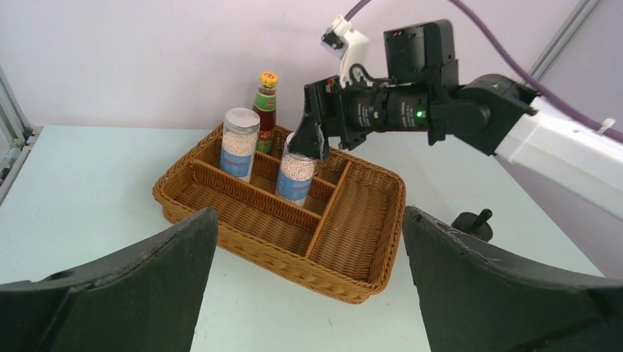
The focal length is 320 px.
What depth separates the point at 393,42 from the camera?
1.120ft

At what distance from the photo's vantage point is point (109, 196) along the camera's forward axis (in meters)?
0.54

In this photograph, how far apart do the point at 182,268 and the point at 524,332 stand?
0.324ft

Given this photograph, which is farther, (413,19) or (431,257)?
(413,19)

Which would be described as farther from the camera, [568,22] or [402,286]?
[568,22]

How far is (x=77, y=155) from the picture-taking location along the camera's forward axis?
1.924ft

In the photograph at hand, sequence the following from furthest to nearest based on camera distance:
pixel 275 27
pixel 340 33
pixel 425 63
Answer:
pixel 275 27 > pixel 340 33 > pixel 425 63

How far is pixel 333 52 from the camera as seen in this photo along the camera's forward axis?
0.40 m

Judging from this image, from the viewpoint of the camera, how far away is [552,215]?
831 millimetres

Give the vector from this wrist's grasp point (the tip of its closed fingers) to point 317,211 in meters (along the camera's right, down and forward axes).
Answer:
(0.009, 0.048, 0.458)

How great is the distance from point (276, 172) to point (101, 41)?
389 mm

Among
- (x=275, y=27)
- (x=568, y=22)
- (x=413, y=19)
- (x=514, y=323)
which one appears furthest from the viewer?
(x=568, y=22)

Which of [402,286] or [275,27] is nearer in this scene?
[402,286]

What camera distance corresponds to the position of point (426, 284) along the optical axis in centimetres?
11.8

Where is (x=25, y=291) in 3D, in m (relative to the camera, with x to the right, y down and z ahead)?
(-0.047, 0.019, 0.051)

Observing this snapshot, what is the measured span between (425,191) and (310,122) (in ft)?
1.41

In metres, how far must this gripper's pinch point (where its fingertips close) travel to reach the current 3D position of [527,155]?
0.26

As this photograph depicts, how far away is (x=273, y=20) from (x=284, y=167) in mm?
296

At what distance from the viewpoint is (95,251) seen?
0.47 metres

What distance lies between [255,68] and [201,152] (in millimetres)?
215

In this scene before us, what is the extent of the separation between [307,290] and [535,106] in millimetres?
385

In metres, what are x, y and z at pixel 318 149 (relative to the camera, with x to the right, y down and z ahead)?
(0.007, -0.038, 0.431)

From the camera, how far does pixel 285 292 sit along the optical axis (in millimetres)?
487

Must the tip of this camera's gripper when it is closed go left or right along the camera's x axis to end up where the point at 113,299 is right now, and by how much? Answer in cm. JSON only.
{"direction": "left", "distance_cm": 4.4}

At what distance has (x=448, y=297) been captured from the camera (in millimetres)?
100

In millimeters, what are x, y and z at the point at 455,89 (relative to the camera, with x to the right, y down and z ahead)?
(154, -95, 340)

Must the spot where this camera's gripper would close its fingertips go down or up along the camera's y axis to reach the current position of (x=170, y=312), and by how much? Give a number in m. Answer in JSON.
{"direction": "down", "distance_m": 0.025}
